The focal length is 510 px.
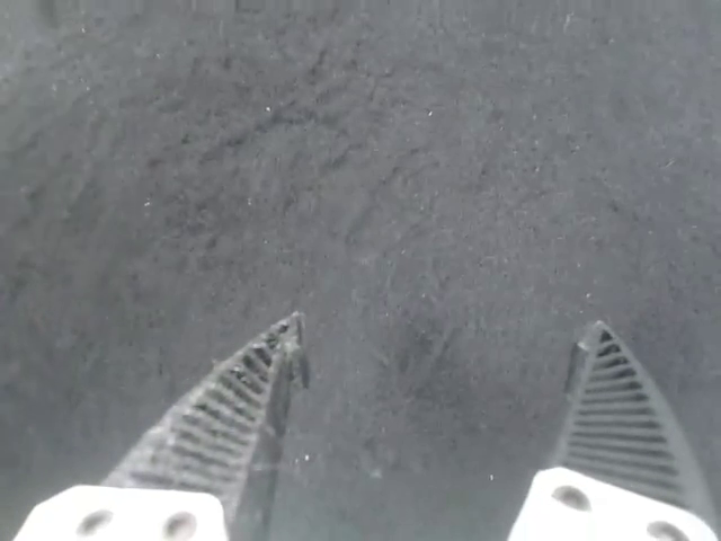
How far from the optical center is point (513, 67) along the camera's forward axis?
0.640ft

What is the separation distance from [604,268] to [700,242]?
3.9 cm

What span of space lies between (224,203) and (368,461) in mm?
100

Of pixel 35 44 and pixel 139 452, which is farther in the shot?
pixel 35 44

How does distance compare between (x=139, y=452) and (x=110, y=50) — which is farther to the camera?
(x=110, y=50)

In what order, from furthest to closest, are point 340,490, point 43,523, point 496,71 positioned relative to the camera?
point 496,71 → point 340,490 → point 43,523

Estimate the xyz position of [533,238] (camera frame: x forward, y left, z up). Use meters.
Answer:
(0.185, -0.065, 0.009)

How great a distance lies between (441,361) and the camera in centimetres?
17.6

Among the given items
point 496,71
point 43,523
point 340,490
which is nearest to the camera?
point 43,523

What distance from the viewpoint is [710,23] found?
0.672 ft

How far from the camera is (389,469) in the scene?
169 millimetres

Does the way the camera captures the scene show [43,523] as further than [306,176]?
No

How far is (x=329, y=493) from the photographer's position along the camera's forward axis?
0.167 meters

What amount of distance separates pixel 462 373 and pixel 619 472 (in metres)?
0.095

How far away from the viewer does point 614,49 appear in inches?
7.85

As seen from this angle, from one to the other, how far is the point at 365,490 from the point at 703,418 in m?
0.121

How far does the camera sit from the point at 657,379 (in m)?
0.181

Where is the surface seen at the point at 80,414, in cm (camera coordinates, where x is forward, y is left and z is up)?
(16.6, 8.8, -4.9)

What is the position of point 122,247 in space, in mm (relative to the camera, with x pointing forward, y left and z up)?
(174, 79, 5)

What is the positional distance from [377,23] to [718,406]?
0.609 feet

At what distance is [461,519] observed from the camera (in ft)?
0.553

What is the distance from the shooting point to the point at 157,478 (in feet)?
0.264

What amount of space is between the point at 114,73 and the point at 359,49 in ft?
0.291
